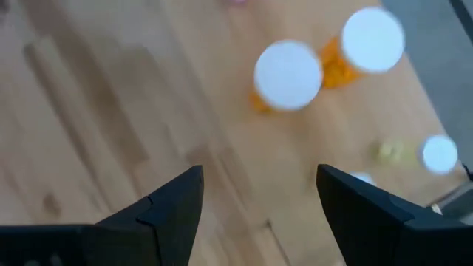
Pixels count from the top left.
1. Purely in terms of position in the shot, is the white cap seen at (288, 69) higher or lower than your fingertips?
higher
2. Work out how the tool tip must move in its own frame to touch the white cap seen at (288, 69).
0.8in to the right, 1.6in up, 2.7in forward
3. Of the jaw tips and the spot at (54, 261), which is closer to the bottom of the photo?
the spot at (54, 261)
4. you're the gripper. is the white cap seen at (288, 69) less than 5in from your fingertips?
yes
